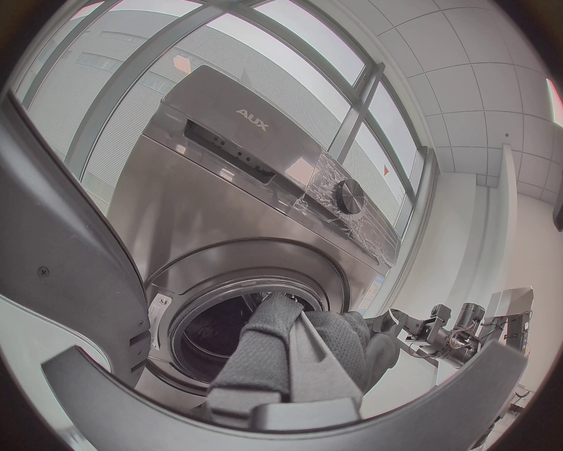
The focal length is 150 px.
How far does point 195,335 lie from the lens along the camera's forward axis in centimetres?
38.5

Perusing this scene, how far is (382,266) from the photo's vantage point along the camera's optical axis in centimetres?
33.9

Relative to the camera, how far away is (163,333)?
175mm

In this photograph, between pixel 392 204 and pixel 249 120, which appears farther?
pixel 392 204

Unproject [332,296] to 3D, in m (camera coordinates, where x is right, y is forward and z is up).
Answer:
(0.108, 0.298, -0.151)

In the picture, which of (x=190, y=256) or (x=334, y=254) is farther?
(x=334, y=254)

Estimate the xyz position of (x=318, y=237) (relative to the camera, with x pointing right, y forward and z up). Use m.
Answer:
(0.058, 0.234, -0.018)

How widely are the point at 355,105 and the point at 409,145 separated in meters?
1.33

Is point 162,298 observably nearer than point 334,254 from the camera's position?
Yes

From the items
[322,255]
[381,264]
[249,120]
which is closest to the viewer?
[249,120]

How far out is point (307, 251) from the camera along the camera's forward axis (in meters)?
0.25

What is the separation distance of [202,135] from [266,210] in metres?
0.12

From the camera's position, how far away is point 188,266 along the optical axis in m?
0.18

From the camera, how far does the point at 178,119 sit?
12.4 centimetres

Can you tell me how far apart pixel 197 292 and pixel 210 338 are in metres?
0.34

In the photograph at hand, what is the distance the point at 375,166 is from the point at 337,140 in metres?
0.64

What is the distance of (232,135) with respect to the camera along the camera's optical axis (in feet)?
0.49

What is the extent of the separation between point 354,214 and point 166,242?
26.8cm

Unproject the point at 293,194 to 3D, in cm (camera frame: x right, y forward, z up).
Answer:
(1.6, 19.8, 4.1)

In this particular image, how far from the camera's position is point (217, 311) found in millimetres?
498

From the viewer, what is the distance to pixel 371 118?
3.865 feet

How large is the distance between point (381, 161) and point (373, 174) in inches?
8.70

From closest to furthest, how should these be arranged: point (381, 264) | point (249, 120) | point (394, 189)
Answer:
point (249, 120) → point (381, 264) → point (394, 189)
